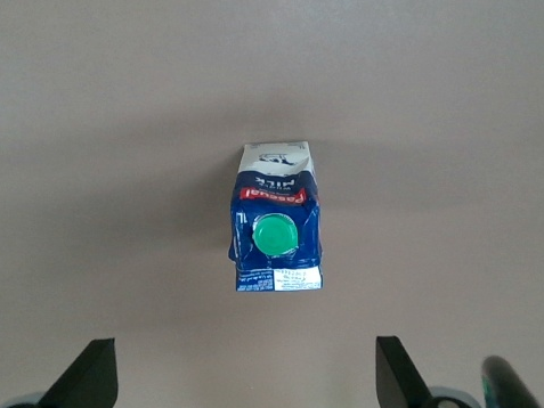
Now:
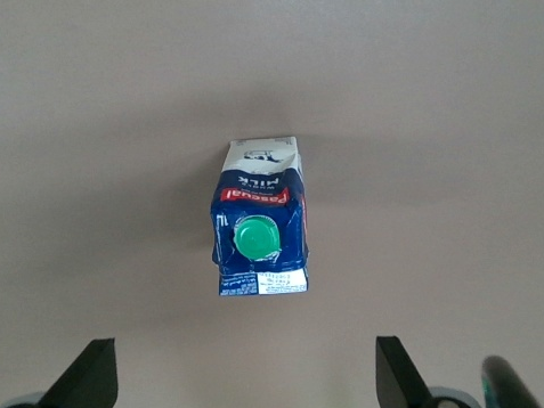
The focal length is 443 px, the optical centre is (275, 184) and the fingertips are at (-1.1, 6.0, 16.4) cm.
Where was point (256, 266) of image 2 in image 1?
[273, 263]
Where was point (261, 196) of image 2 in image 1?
[279, 196]
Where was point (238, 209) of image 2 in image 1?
[257, 207]
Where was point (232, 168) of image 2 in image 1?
[248, 169]
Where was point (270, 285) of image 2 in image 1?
[286, 282]
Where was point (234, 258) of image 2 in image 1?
[252, 254]
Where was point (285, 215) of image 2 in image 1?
[303, 214]
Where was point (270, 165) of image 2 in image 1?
[285, 168]
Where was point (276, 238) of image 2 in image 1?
[294, 236]
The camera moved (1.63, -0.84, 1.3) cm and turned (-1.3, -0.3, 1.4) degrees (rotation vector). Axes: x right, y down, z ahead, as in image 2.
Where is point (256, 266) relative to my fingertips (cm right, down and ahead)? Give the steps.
Same point in image 1: (273, 263)
Lens distortion: small
Without the rotation = (273, 263) rotated by (1.3, 0.3, -1.4) degrees = (277, 253)
Shift in x = 277 - 256 = 21 px
Pixels from centre = 277 - 275 = 2 px
Depth = (focal length * move right - pixels from centre * move ahead) / shift = (443 * 1.63 - 2 * 1.3) / 21 = (722.09 - 2.6) / 21 = 719.49 / 21 = 34.3 cm
Right of the camera = (x - centre x) * depth / focal length = (256 - 275) * 34.3 / 443 = -1.5 cm
Down from the camera = (y - centre y) * depth / focal length = (266 - 184) * 34.3 / 443 = 6.3 cm
Offset = (right, down, depth) - fingertips = (-1.5, 6.3, 34.3) - (-1.1, 6.0, 16.4) = (-0.4, 0.3, 17.9) cm
Would the fingertips close on that exact spot? no
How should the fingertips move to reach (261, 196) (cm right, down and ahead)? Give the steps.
Same point in image 1: (279, 196)
Lens distortion: small
Without the rotation = (279, 196) rotated by (1.3, 0.3, -1.4) degrees = (281, 186)
Shift in x = 281 - 261 = 20 px
Pixels from centre = 281 - 275 = 6 px
Depth = (focal length * move right - pixels from centre * move ahead) / shift = (443 * 1.63 - 6 * 1.3) / 20 = (722.09 - 7.8) / 20 = 714.29 / 20 = 35.7 cm
Right of the camera = (x - centre x) * depth / focal length = (261 - 275) * 35.7 / 443 = -1.1 cm
Down from the camera = (y - centre y) * depth / focal length = (196 - 184) * 35.7 / 443 = 1.0 cm
Offset = (right, down, depth) - fingertips = (-1.1, 1.0, 35.7) - (-1.1, 6.0, 16.4) = (0.0, -5.0, 19.3) cm
Would the fingertips close on that exact spot? no
